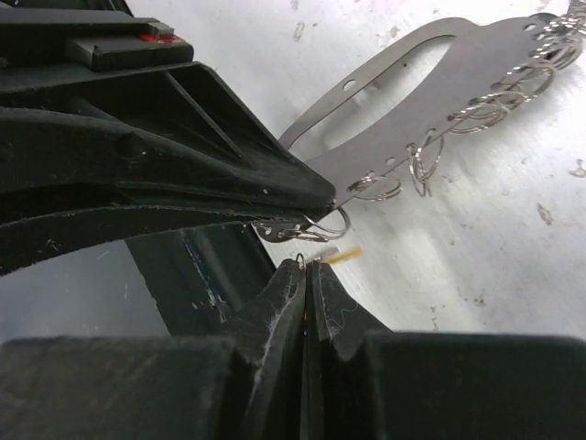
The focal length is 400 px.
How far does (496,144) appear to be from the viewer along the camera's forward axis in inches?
7.44

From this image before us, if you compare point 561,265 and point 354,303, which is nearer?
point 354,303

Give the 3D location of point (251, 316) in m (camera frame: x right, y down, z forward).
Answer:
(-0.009, 0.022, 0.091)

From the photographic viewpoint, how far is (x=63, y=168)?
0.364 ft

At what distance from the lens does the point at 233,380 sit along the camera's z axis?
4.4cm

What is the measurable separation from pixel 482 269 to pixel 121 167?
17.3 cm

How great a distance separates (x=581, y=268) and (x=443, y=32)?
132 millimetres

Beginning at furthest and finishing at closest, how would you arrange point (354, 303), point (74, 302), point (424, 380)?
point (74, 302), point (354, 303), point (424, 380)

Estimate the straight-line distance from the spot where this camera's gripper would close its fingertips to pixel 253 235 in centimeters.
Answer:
14.2

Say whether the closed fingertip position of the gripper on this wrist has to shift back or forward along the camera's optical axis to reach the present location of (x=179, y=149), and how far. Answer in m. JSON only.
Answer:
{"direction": "back", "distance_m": 0.023}

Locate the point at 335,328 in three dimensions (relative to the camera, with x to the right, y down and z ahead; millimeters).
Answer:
(9, 22, 81)

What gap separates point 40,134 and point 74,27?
0.048 meters

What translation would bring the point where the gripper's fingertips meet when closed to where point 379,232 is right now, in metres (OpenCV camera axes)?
(0.046, -0.011, 0.081)

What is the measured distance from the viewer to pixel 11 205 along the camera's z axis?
116mm

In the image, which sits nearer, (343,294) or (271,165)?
(343,294)

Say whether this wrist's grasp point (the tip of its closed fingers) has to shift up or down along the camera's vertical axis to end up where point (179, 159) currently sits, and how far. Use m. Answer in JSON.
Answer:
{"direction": "up", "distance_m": 0.037}

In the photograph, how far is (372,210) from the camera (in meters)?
0.231

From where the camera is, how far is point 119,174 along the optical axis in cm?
12.2

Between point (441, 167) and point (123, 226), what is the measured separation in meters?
0.155

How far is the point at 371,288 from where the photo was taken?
0.237 m

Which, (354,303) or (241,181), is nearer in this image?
(354,303)

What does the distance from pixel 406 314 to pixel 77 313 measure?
375 millimetres

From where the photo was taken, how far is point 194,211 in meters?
0.142

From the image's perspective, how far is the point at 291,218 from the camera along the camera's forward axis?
15.7 centimetres

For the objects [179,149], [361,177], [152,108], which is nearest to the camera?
[179,149]

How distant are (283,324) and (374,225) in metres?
0.156

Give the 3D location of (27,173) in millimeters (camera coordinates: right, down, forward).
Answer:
(-69, -12, 106)
